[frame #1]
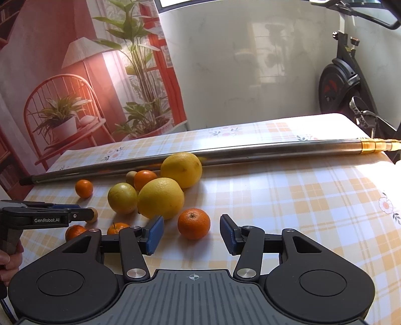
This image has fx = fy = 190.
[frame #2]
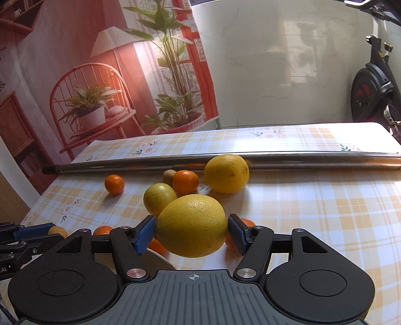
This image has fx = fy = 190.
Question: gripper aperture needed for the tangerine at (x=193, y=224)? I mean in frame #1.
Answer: about 0.038 m

